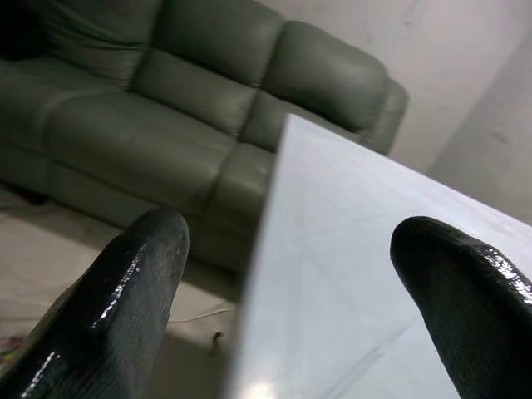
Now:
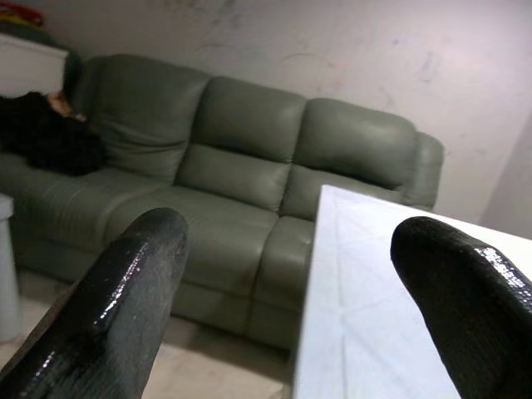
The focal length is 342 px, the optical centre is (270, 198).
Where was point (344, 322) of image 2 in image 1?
[306, 252]
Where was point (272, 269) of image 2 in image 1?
[226, 194]
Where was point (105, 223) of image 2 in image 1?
[46, 121]
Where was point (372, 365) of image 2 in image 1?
[330, 293]
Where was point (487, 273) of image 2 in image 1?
on the gripper
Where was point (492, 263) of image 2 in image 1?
on the gripper
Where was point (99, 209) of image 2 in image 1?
[38, 104]
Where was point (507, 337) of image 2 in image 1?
on the gripper
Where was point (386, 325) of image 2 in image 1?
[345, 258]
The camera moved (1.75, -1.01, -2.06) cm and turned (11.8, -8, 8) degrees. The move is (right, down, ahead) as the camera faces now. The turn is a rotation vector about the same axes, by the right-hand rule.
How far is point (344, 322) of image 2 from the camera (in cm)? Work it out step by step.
Same point in image 1: (306, 252)
Lens distortion: small
Corrected for the turn = (306, 252) rotated by (-11.8, 8, -8) degrees = (372, 321)
Shift in x = 372 − 344 = 28 px
Pixels from centre = 372 − 270 = 102 px
Depth = (focal length × move right − pixels from centre × move ahead) / shift = (342 × 1.75 − 102 × (-2.06)) / 28 = (598.5 − (-210.12)) / 28 = 808.62 / 28 = 28.9 cm
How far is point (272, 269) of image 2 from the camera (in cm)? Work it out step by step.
Same point in image 1: (226, 194)
Lens distortion: small
Corrected for the turn = (226, 194) rotated by (-11.8, 8, -8) degrees = (278, 268)
Shift in x = 278 − 272 = 6 px, too small to triangulate
Depth by eye ≈ 105.6 cm
